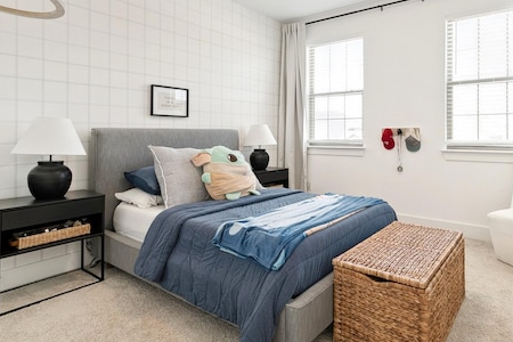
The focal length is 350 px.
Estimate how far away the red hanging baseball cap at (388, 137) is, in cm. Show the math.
Edges: (386, 127), (389, 150)
True span ~ 26.4 cm
Apparent span = sqrt((389 - 386)**2 + (150 - 127)**2) = 23 px
Depth = focal length * true span / apparent span = 350 * 26.4 / 23 = 401.7 cm
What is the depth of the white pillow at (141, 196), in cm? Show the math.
Edges: (117, 192), (159, 205)
True span ~ 34.6 cm
Apparent span = sqrt((159 - 117)**2 + (205 - 192)**2) = 44 px
Depth = focal length * true span / apparent span = 350 * 34.6 / 44 = 275.2 cm
